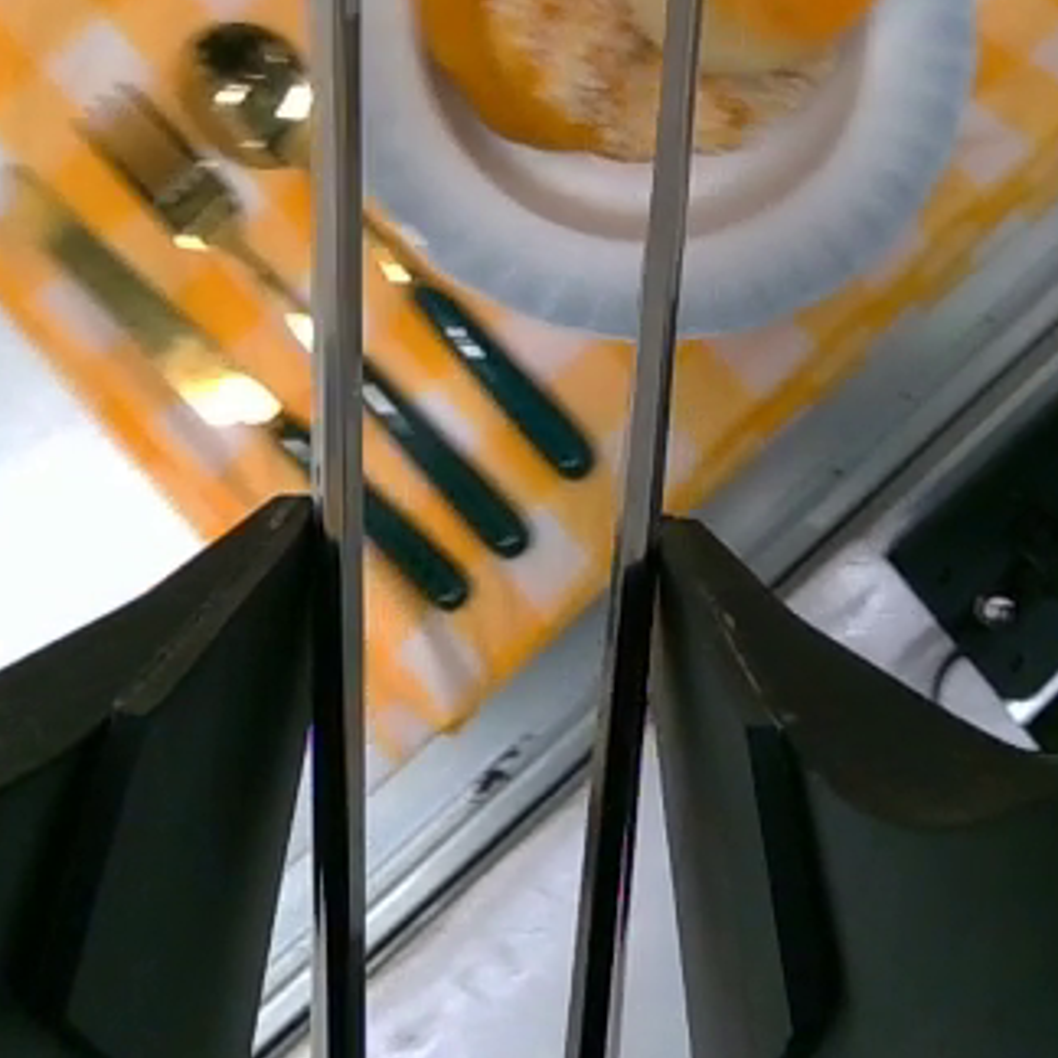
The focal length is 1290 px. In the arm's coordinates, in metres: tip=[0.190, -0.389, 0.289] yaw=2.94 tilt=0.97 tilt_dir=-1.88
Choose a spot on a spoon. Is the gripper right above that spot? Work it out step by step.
Spoon: pixel (246, 93)
Spot straight below the gripper: (382, 508)
Offset right in the image ≈ -0.046 m
Offset up in the image ≈ 0.128 m
Image right, in the arm's axes = (cos(yaw), sin(yaw)) = (cos(2.94), sin(2.94)) = (-0.980, 0.200)
Image up, in the arm's axes = (-sin(yaw), cos(yaw)) = (-0.200, -0.980)
Move = offset right * image right + offset up * image up = -0.046 * (-0.980, 0.200) + 0.128 * (-0.200, -0.980) = (0.019, -0.135) m
Goal = tip + move = (0.190, -0.389) + (0.019, -0.135) = (0.209, -0.524) m
Length of the move = sqrt(0.019^2 + (-0.135)^2) = 0.136 m
Lined up (within 0.02 m)? 0.136 >= 0.02, so no
